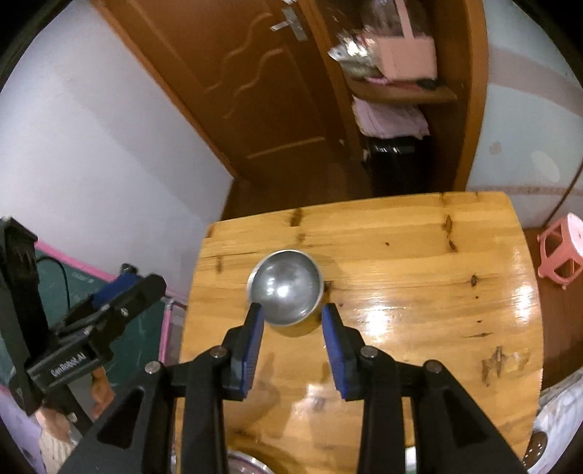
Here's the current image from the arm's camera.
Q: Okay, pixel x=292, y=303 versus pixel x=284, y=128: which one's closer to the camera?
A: Pixel x=292, y=303
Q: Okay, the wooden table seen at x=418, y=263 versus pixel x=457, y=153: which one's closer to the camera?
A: The wooden table seen at x=418, y=263
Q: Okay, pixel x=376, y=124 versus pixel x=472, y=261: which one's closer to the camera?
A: Pixel x=472, y=261
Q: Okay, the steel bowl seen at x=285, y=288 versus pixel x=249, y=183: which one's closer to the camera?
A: The steel bowl seen at x=285, y=288
